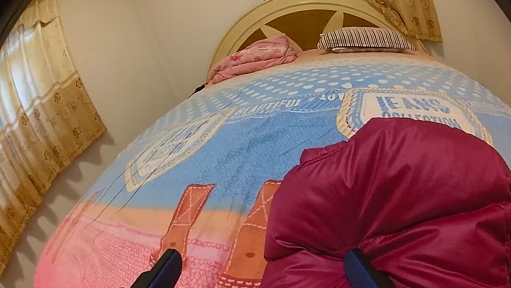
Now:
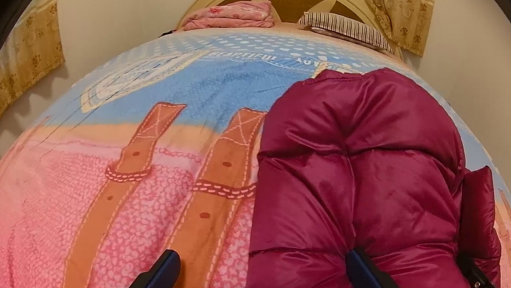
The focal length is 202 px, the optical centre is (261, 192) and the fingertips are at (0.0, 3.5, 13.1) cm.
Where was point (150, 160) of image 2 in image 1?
[184, 250]
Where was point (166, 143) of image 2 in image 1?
[197, 233]
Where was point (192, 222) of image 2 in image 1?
out of view
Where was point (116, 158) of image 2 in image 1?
[157, 248]
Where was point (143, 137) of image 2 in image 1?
[179, 225]
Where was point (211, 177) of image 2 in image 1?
[235, 271]
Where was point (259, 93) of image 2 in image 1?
[284, 156]
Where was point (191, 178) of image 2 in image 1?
[221, 268]
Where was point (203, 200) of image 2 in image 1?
out of view
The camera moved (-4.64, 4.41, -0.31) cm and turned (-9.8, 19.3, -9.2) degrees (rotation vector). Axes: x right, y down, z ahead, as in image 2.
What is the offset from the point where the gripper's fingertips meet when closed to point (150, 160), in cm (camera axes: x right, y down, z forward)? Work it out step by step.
In image 1: (184, 250)
Lens distortion: too large to triangulate
Estimated depth ≈ 17.3 cm
Right of the camera ≈ -10.9 cm
Down from the camera ≈ -3.1 cm
Offset = (right, down, depth) − fingertips = (-10.9, -3.1, 17.3) − (0.0, 3.5, 13.1) = (-10.9, -6.6, 4.2) cm
Would the fingertips close on that exact spot? no
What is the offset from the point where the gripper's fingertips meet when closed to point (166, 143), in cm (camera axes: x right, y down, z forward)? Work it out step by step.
In image 1: (197, 233)
Lens distortion: too large to triangulate
Estimated depth ≈ 18.9 cm
Right of the camera ≈ -9.9 cm
Down from the camera ≈ -5.1 cm
Offset = (right, down, depth) − fingertips = (-9.9, -5.1, 18.9) − (0.0, 3.5, 13.1) = (-9.9, -8.6, 5.8) cm
Would the fingertips close on that exact spot? no
